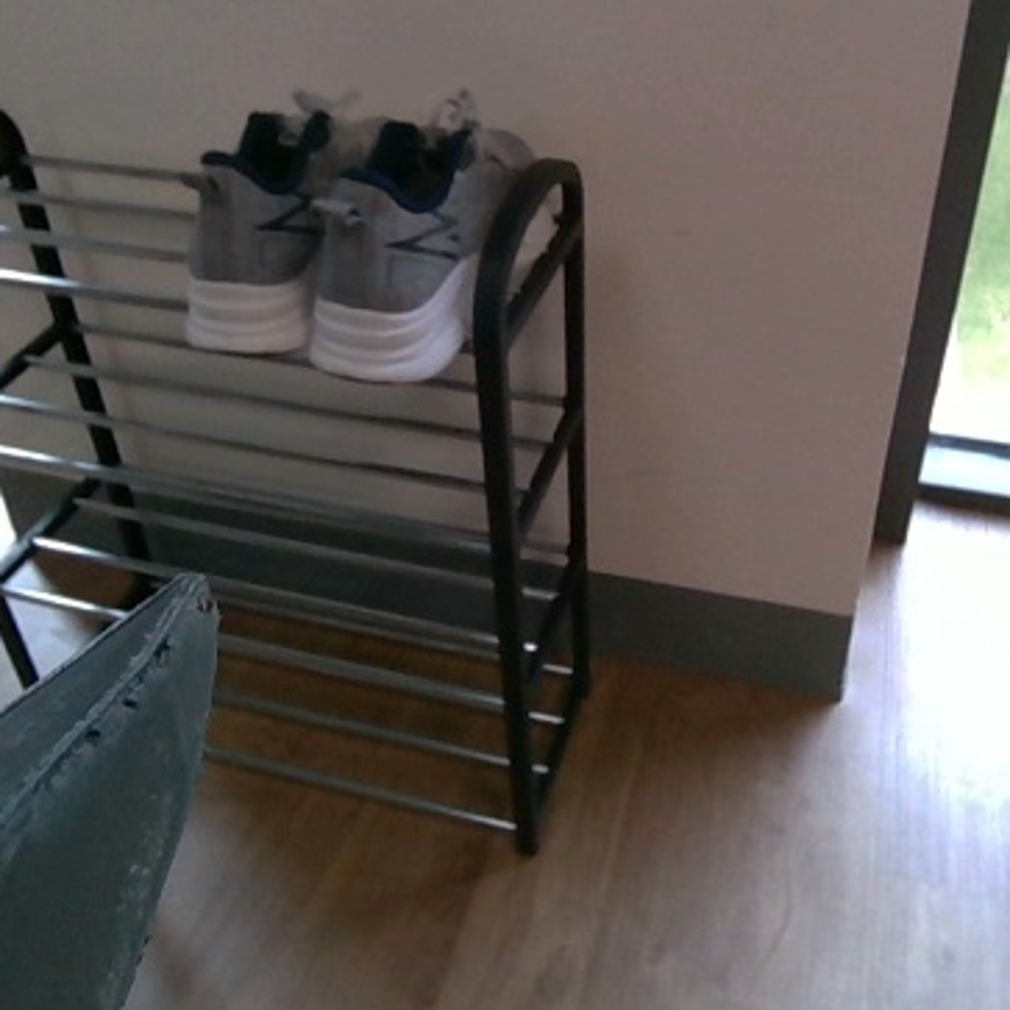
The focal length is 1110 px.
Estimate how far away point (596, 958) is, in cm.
81.5
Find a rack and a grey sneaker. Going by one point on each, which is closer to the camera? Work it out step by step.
Rack: pixel (48, 254), depth ~ 83.9 cm
Grey sneaker: pixel (407, 215), depth ~ 56.1 cm
Compare the depths: 56.1 < 83.9
Closer to the camera: grey sneaker
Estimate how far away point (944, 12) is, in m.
0.581
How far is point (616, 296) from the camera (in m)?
0.720
